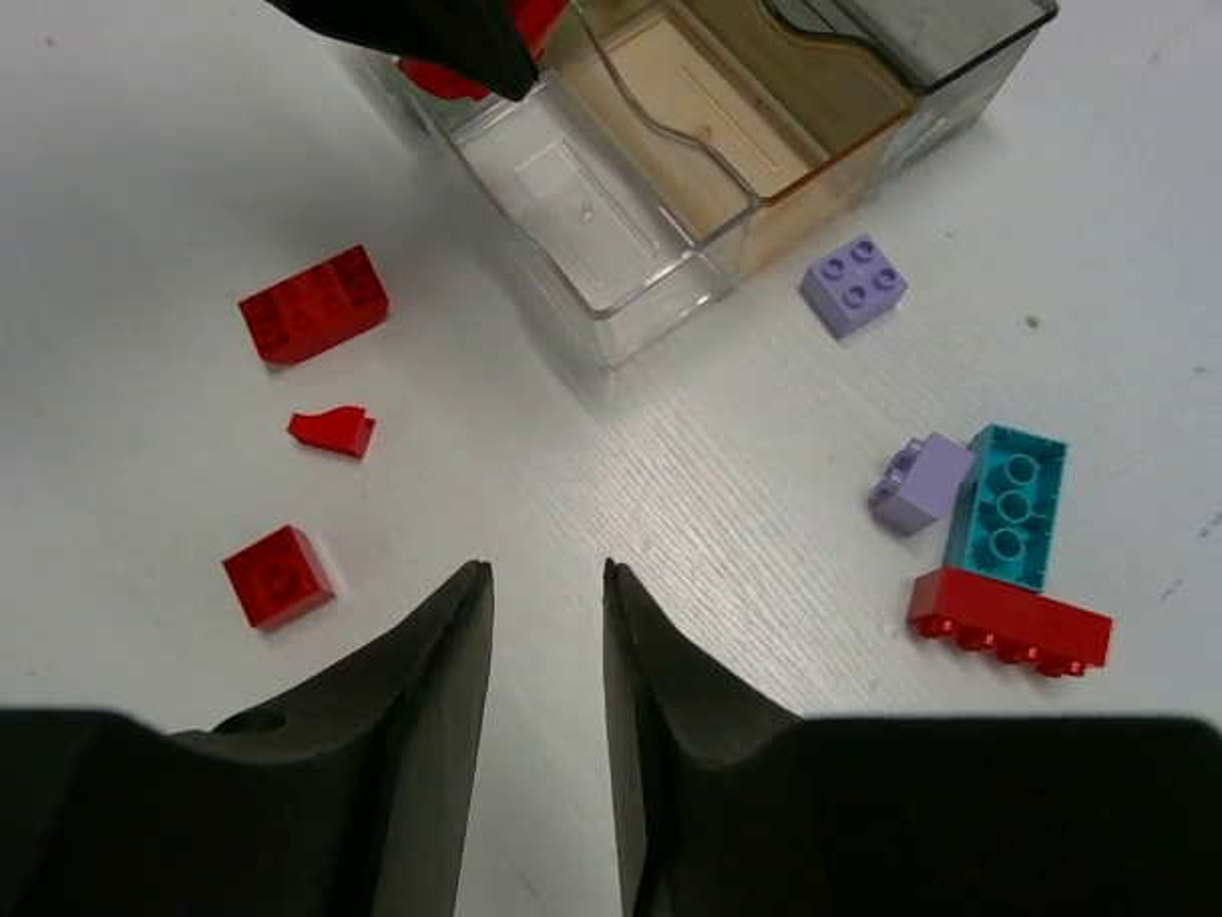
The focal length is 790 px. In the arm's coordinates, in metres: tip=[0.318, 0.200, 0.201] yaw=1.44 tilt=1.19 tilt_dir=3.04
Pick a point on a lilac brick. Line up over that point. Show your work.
Lilac brick: pixel (853, 286)
Where the gripper would land: (587, 669)
Error right in the picture ~ 0.115 m
Error up in the picture ~ 0.160 m
Picture right, in the arm's axes = (cos(yaw), sin(yaw)) = (cos(1.44), sin(1.44)) = (0.130, 0.991)
Picture up, in the arm's axes = (-sin(yaw), cos(yaw)) = (-0.991, 0.130)
Move = error right * picture right + error up * picture up = 0.115 * (0.130, 0.991) + 0.160 * (-0.991, 0.130) = (-0.144, 0.135) m
Target = tip + move = (0.318, 0.200) + (-0.144, 0.135) = (0.174, 0.335) m
Distance to move = sqrt((-0.144)**2 + 0.135**2) = 0.197 m
Lined up before the move (within 0.02 m)? 0.197 >= 0.02, so no
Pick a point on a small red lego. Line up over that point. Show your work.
Small red lego: pixel (278, 574)
Where the gripper would land: (587, 669)
Error right in the picture ~ -0.128 m
Error up in the picture ~ 0.036 m
Picture right, in the arm's axes = (cos(yaw), sin(yaw)) = (cos(1.44), sin(1.44)) = (0.130, 0.991)
Picture up, in the arm's axes = (-sin(yaw), cos(yaw)) = (-0.991, 0.130)
Move = error right * picture right + error up * picture up = -0.128 * (0.130, 0.991) + 0.036 * (-0.991, 0.130) = (-0.052, -0.122) m
Target = tip + move = (0.318, 0.200) + (-0.052, -0.122) = (0.266, 0.078) m
Distance to move = sqrt((-0.052)**2 + (-0.122)**2) = 0.133 m
Lined up before the move (within 0.02 m)? 0.133 >= 0.02, so no
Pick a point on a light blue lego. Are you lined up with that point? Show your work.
Light blue lego: pixel (1005, 511)
Where the gripper would land: (587, 669)
Error right in the picture ~ 0.172 m
Error up in the picture ~ 0.063 m
Picture right, in the arm's axes = (cos(yaw), sin(yaw)) = (cos(1.44), sin(1.44)) = (0.130, 0.991)
Picture up, in the arm's axes = (-sin(yaw), cos(yaw)) = (-0.991, 0.130)
Move = error right * picture right + error up * picture up = 0.172 * (0.130, 0.991) + 0.063 * (-0.991, 0.130) = (-0.040, 0.179) m
Target = tip + move = (0.318, 0.200) + (-0.040, 0.179) = (0.278, 0.379) m
Distance to move = sqrt((-0.040)**2 + 0.179**2) = 0.183 m
Lined up (within 0.02 m)? 0.183 >= 0.02, so no
